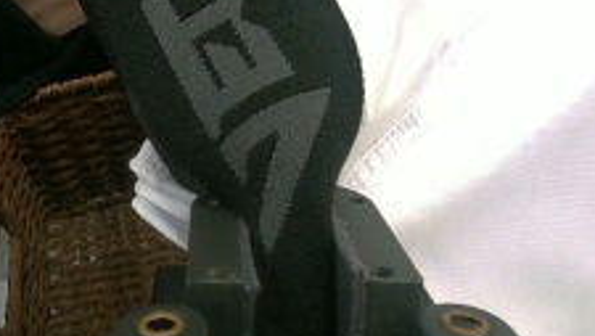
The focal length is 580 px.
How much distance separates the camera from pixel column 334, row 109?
Approx. 0.087 m.
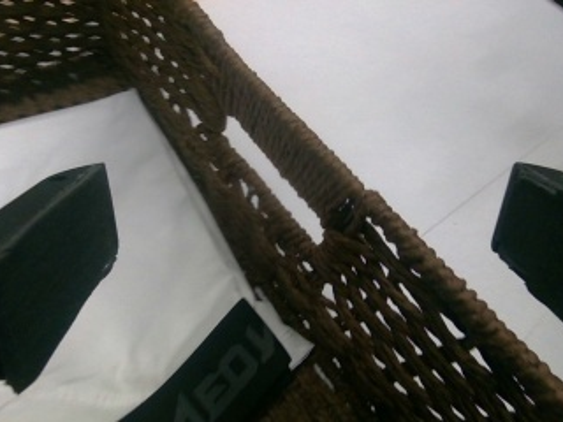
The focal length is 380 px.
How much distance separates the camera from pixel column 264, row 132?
Approx. 0.161 m.
